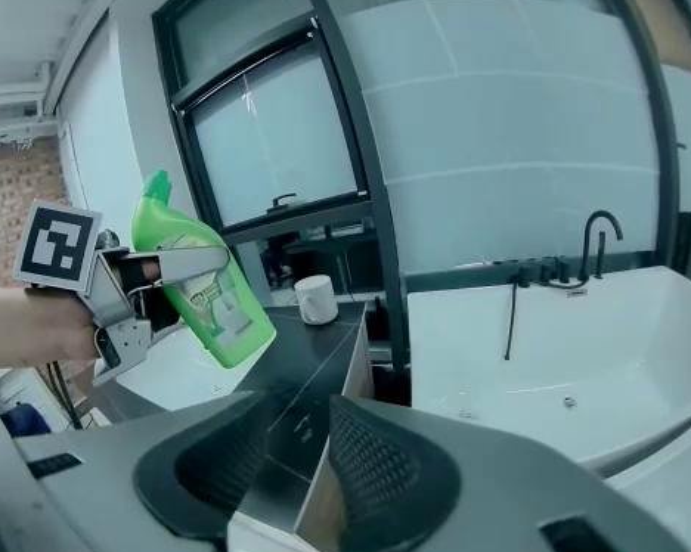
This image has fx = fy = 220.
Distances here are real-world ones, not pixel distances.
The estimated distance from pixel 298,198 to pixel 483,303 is 89.8 cm.
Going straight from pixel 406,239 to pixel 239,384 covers 88.3 cm.
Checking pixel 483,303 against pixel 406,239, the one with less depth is pixel 483,303.
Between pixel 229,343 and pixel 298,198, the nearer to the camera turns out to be pixel 229,343.
